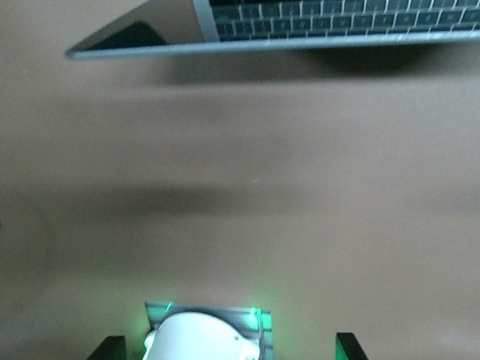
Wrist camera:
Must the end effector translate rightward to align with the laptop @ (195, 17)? no
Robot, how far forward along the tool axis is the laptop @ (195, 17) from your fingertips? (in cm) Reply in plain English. The fingertips would come level with the laptop @ (195, 17) after a forward move of 18.8 cm.
